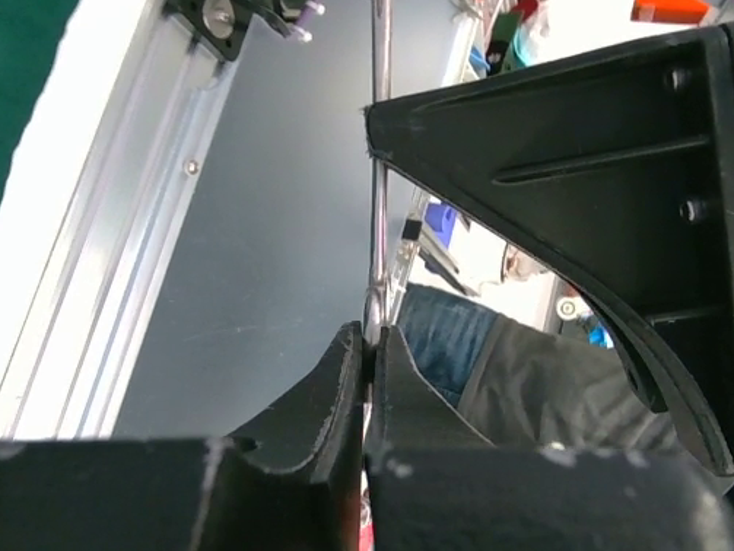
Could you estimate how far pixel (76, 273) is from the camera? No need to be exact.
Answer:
34 cm
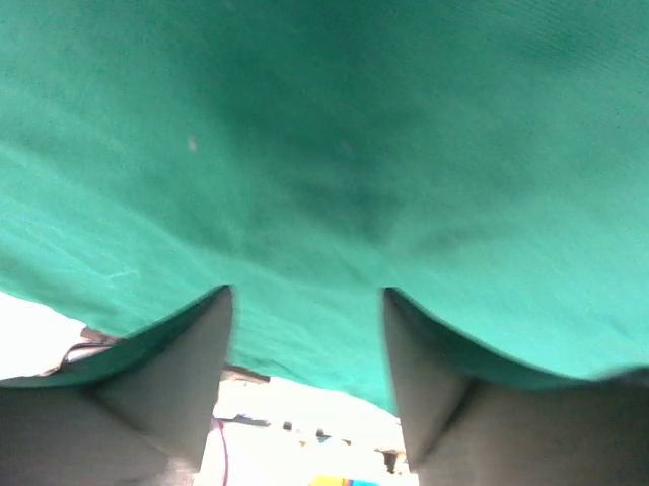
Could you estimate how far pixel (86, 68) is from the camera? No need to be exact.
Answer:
10 cm
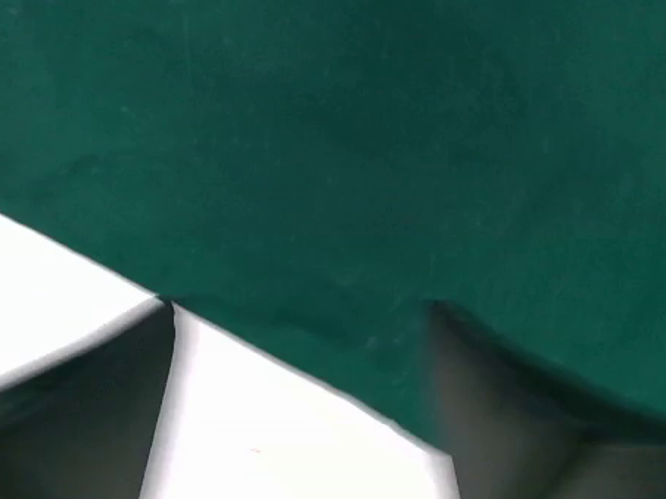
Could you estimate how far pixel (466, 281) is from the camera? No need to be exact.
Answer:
26 cm
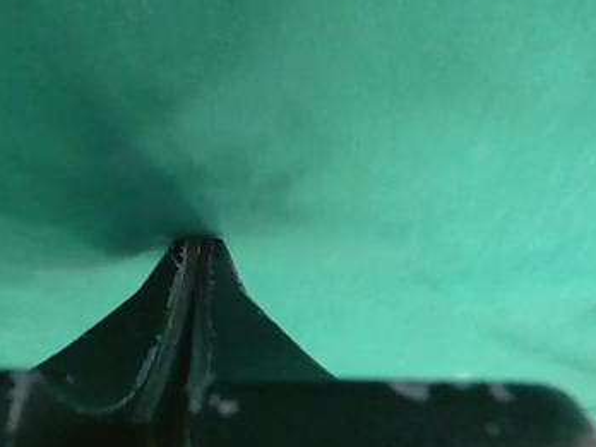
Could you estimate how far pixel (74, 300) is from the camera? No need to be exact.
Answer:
16 cm
